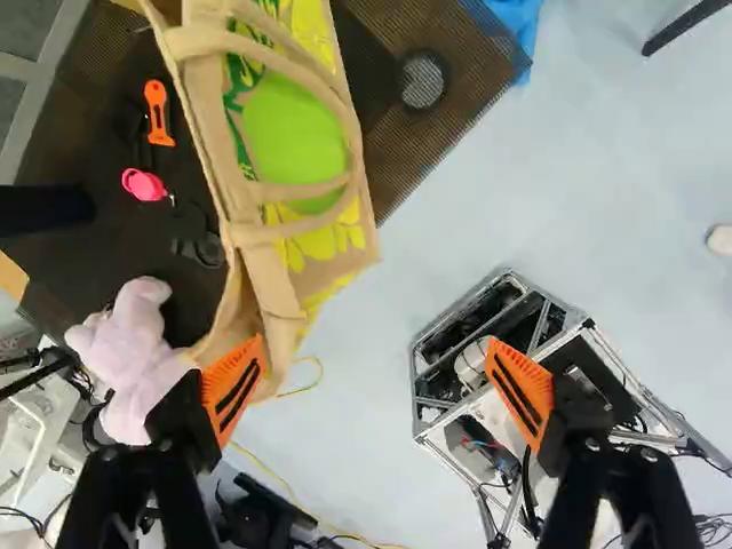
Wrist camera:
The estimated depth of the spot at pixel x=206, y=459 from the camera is 12 cm.
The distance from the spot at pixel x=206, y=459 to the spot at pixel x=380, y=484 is 177 cm.
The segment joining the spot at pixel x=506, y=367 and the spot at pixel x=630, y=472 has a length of 6 cm.
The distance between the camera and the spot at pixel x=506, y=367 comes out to 15 cm.
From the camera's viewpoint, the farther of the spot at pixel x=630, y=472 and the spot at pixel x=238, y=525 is the spot at pixel x=238, y=525.
